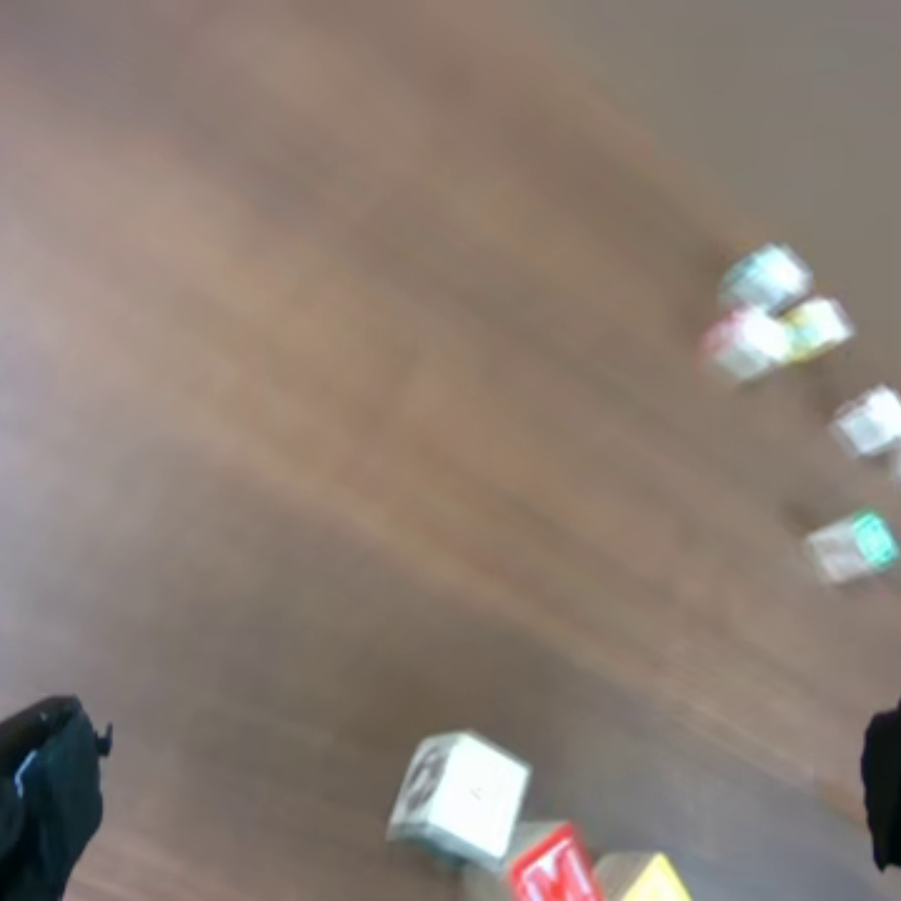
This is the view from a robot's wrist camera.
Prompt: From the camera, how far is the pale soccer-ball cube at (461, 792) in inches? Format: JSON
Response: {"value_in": 10.1}

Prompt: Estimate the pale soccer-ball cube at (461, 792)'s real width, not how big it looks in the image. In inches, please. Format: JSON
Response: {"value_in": 1.5}

